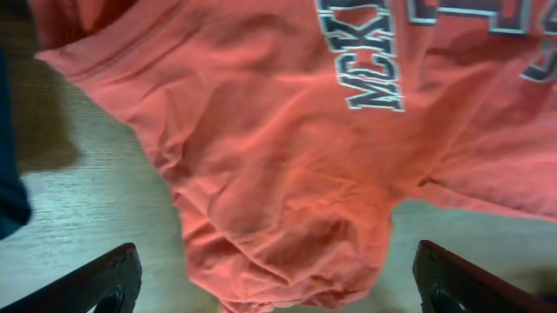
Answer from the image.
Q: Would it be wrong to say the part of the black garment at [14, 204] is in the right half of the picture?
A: Yes.
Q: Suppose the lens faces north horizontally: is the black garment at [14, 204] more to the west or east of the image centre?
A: West.
